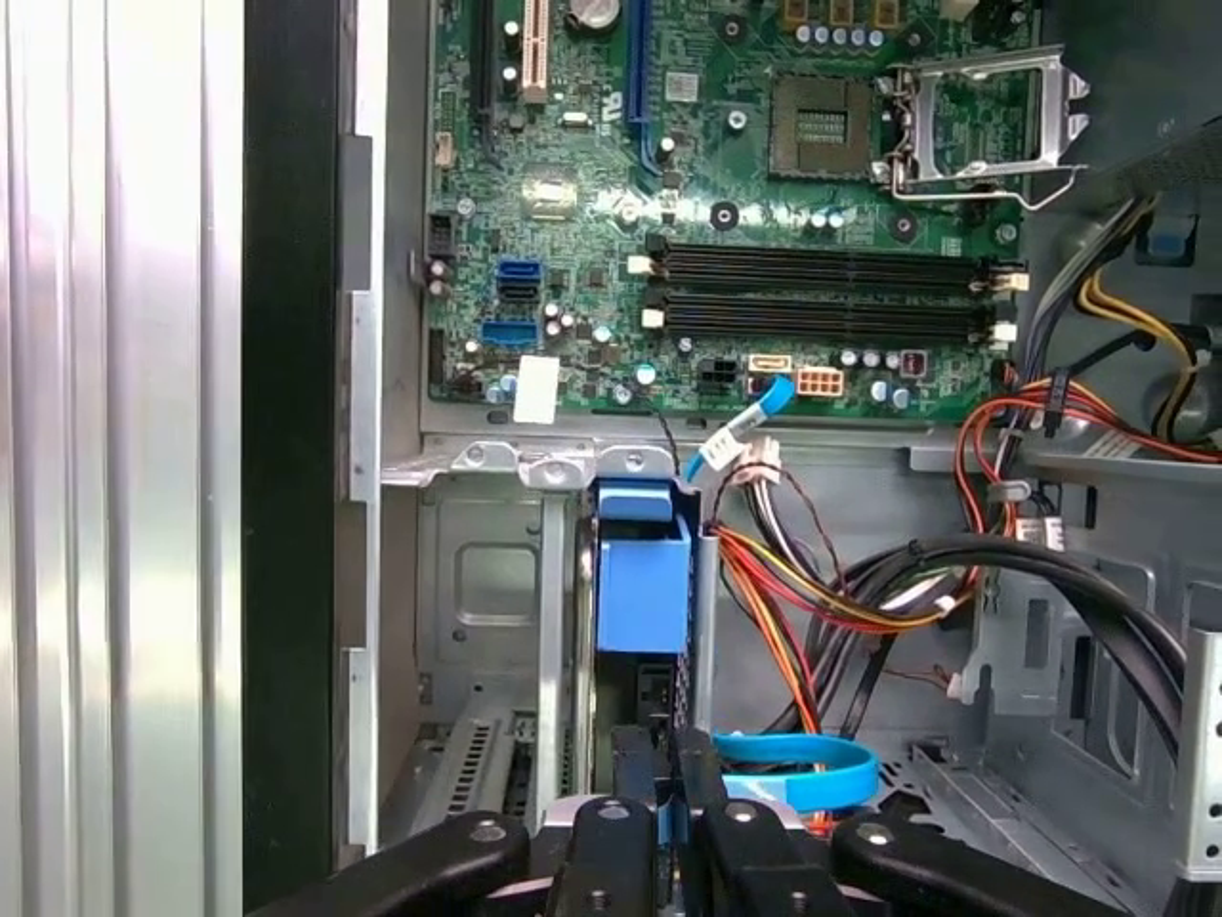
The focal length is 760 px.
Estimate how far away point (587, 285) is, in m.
0.306
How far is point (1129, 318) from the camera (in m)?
0.270
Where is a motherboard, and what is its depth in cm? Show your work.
Pixel: (669, 214)
Edge pixels: (431, 193), (1021, 212)
Size in the image = √((1021 - 431)² + (212 - 193)²) = 590 px
Physical size ≈ 24.1 cm
Depth = focal length · physical size / size in the image = 760 · 24.1 / 590 = 31.0 cm
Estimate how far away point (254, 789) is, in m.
0.157
